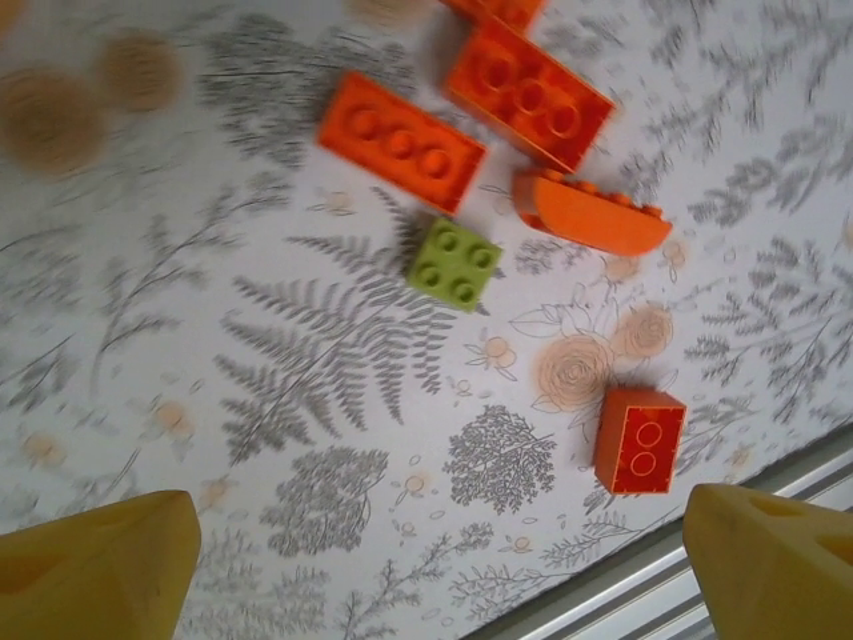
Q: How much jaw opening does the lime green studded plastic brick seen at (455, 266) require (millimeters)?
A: 31 mm
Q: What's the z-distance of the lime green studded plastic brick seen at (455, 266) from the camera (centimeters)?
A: 21.8 cm
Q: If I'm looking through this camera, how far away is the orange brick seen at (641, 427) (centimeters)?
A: 25.0 cm
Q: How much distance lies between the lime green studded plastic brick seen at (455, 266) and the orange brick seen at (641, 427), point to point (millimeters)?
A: 122 mm
